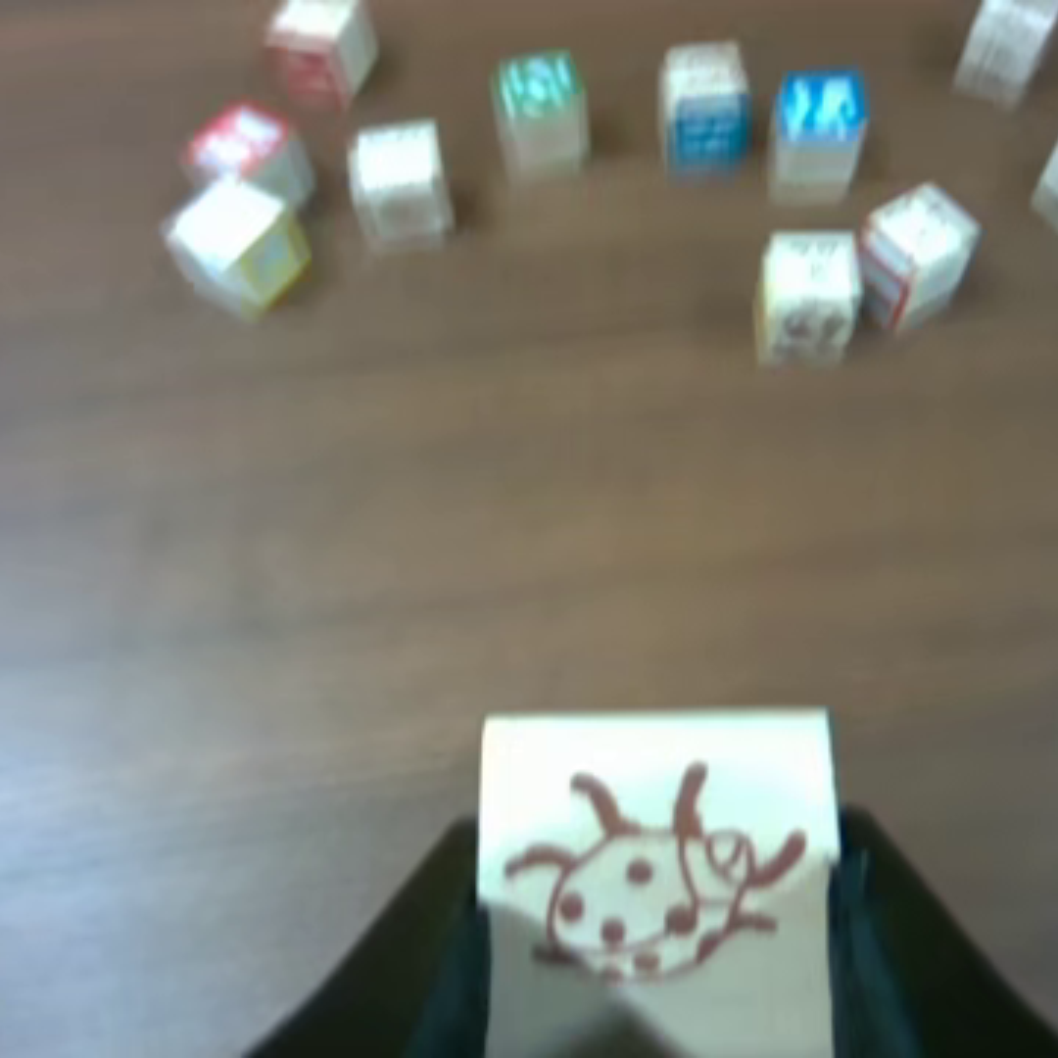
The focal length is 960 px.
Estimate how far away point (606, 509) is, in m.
0.322
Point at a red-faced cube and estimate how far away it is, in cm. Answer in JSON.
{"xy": [321, 74], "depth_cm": 40.3}
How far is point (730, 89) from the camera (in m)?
0.377
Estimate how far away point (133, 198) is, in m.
0.387
